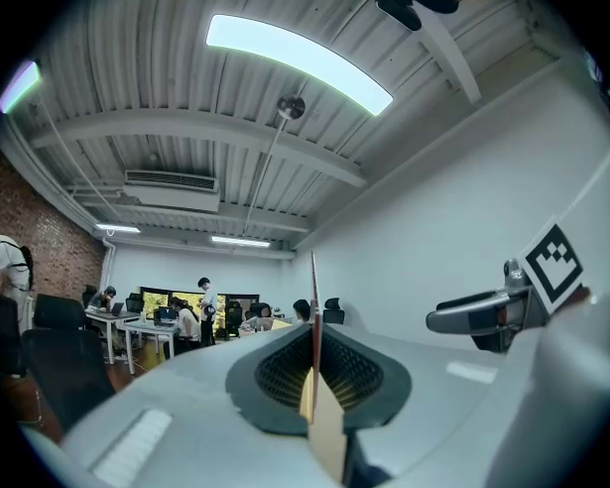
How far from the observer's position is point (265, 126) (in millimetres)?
1314

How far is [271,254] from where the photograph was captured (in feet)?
12.468

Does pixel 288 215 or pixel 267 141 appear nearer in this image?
pixel 267 141

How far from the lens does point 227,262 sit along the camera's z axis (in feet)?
12.375

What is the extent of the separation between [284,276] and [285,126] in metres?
3.606

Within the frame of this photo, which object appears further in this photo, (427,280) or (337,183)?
(337,183)

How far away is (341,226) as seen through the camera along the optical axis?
2427 mm

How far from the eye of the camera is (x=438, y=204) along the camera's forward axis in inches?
44.12

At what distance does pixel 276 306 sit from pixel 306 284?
149.2cm

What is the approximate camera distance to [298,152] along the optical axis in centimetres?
138.2

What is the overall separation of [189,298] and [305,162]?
13.231 feet

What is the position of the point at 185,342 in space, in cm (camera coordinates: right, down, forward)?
(-169.7, 138.0, 156.2)

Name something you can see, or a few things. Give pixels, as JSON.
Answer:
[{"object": "card stand", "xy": [316, 339]}]

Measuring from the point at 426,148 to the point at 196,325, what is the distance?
3606mm

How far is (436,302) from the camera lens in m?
1.039

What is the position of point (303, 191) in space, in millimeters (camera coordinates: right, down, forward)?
(-34, -865, 2416)

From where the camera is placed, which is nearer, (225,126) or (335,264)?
(225,126)

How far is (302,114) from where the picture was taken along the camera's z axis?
0.834 meters
